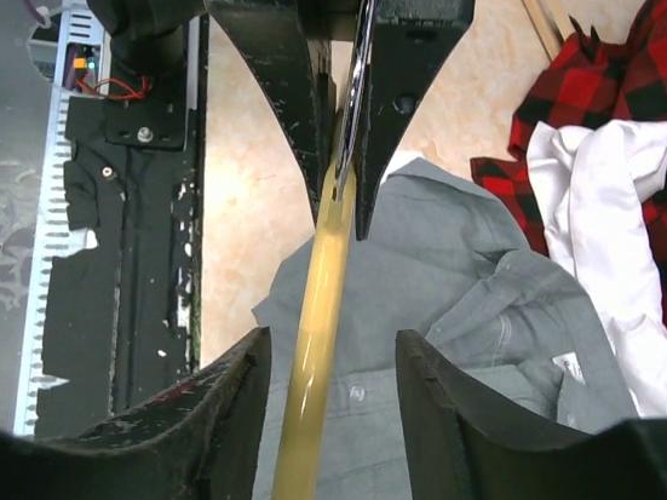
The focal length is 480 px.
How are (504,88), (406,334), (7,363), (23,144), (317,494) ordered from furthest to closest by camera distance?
(504,88), (23,144), (7,363), (317,494), (406,334)

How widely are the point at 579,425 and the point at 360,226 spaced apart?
0.274 meters

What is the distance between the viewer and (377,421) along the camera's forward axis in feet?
1.122

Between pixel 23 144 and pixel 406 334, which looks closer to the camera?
pixel 406 334

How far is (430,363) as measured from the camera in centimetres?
10.5

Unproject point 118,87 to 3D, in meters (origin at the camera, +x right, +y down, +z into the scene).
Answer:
(-0.204, -0.154, 0.457)

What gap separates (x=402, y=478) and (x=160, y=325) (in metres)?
0.237

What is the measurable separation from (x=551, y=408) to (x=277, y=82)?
0.346 meters

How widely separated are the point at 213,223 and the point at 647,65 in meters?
0.497

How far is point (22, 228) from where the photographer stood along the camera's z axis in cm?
40.3

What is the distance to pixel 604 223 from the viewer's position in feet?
1.584

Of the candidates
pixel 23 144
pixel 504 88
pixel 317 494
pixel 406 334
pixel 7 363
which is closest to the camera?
pixel 406 334

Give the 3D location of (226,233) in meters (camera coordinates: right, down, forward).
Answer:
(-0.100, -0.016, 0.452)

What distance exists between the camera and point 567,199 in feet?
1.670

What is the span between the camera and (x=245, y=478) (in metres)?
0.102

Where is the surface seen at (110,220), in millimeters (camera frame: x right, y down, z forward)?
(-197, -26, 423)

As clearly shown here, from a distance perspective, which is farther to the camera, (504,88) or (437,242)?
(504,88)

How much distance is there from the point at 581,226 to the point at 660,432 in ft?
1.714

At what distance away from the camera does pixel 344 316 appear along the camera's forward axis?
0.364 meters

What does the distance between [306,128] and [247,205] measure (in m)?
0.319

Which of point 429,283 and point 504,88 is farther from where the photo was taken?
point 504,88

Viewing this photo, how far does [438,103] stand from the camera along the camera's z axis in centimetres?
56.0

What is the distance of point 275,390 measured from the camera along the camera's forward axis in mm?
317
